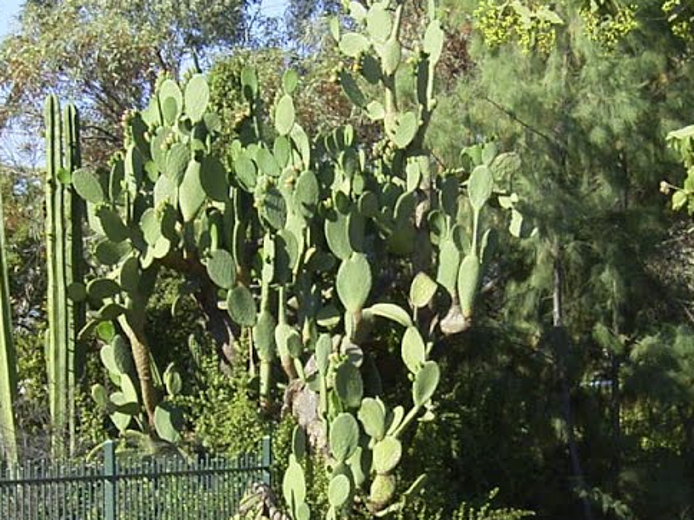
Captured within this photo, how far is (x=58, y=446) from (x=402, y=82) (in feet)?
13.1

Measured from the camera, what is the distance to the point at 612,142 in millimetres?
15670

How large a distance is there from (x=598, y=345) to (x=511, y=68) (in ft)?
9.17

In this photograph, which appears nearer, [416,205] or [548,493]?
[416,205]

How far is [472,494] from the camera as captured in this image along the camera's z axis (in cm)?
1448

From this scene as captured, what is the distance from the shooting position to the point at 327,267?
12975 mm

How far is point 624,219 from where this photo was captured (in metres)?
15.9

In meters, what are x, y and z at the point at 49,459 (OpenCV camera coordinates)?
(-2.36, 1.58, 13.05)

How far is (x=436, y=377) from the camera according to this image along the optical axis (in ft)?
39.6

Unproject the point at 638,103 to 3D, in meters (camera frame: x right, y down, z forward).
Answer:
(2.69, -1.44, 15.43)

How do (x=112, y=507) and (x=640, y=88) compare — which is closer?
(x=112, y=507)

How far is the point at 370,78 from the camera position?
1345 cm

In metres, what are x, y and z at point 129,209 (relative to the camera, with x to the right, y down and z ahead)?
(-1.69, -0.39, 12.84)

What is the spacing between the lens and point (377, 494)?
40.1 ft

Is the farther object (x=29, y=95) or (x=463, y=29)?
(x=29, y=95)

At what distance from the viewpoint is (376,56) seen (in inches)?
527

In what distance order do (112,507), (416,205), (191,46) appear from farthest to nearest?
(191,46) → (416,205) → (112,507)

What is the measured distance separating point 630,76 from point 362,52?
3.31m

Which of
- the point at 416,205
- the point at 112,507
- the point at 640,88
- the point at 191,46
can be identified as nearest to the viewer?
the point at 112,507

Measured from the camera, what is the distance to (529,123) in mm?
15775

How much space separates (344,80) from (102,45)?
993cm

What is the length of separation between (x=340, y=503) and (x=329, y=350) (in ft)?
3.83

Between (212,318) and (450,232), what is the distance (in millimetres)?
2305
